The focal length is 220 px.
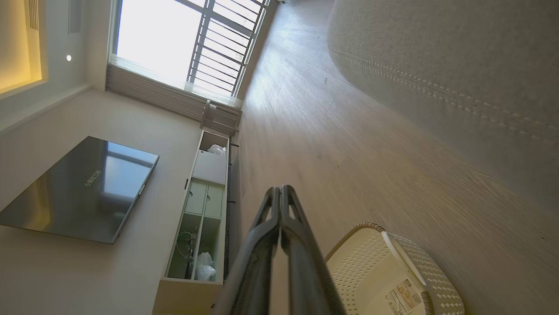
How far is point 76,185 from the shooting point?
1651mm

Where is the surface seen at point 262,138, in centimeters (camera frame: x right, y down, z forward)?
(-14.3, -15.5, 187.3)

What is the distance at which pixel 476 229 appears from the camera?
1.272ft

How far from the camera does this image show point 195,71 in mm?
3248

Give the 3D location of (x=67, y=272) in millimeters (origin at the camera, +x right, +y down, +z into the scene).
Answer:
(-1277, 692, 1237)

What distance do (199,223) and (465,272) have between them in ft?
5.139

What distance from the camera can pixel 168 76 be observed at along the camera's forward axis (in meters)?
3.211

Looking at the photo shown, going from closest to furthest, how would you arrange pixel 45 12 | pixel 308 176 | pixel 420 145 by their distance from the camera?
pixel 420 145 < pixel 308 176 < pixel 45 12

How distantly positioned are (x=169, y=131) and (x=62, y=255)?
1834mm

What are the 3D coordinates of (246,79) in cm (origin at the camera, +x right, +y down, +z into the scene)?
(-51.1, -118.6, 333.6)

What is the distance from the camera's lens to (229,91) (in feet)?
11.388

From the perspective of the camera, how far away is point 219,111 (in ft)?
10.366

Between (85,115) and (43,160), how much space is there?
0.898 metres

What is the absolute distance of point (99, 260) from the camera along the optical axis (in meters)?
1.359

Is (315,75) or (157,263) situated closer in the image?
(315,75)

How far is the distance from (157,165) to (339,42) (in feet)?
7.775

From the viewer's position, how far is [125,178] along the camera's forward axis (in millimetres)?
1895

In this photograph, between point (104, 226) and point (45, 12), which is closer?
point (104, 226)

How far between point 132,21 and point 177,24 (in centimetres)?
57.2

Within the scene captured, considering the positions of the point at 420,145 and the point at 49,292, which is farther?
the point at 49,292

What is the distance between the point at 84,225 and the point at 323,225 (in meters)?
1.637

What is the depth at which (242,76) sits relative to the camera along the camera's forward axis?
3348 mm

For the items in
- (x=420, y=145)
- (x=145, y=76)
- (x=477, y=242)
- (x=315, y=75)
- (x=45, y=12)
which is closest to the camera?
(x=477, y=242)
